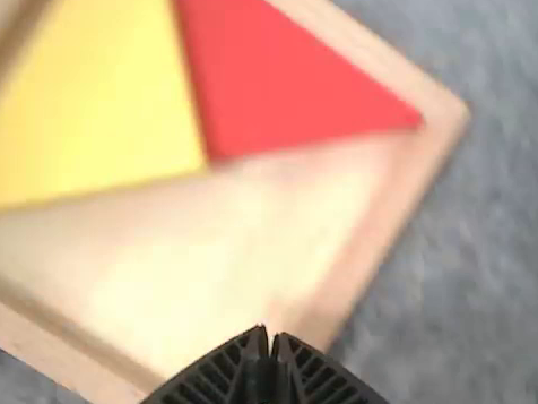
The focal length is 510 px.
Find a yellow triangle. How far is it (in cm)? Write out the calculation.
Position in the image: (92, 113)
Edge pixels: (39, 25), (72, 196)
Apparent size = √((72 - 39)² + (196 - 25)²) = 174 px
Real size ≈ 4.6 cm
Depth = focal length · real size / apparent size = 510 · 4.6 / 174 = 13.5 cm
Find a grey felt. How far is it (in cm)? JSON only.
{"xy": [504, 326], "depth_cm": 15.4}
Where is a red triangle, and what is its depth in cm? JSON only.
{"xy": [272, 88], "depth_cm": 13.5}
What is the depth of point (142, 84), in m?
0.133
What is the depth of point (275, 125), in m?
0.136
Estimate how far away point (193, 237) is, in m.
0.141
